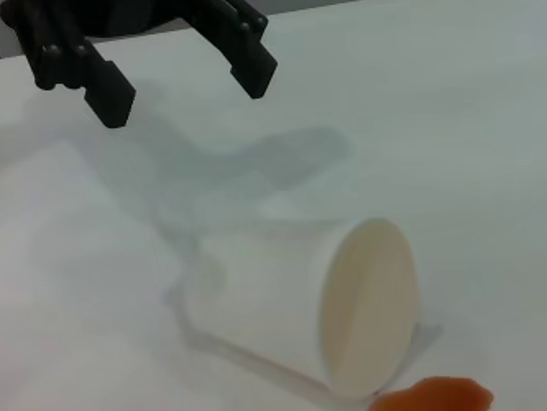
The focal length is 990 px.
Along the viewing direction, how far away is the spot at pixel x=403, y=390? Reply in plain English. Its depth is about 0.417 metres.
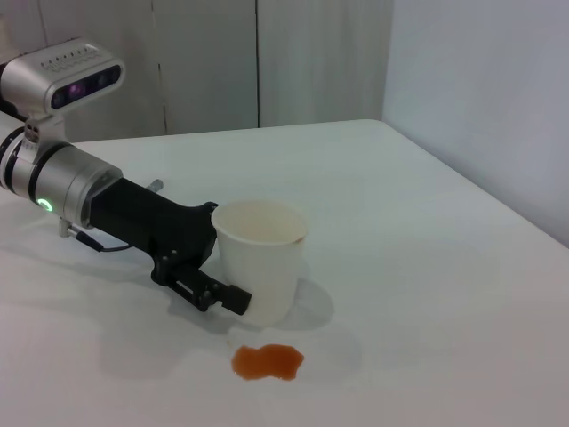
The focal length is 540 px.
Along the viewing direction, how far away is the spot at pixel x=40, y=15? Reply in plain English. Its depth is about 1.853 metres.
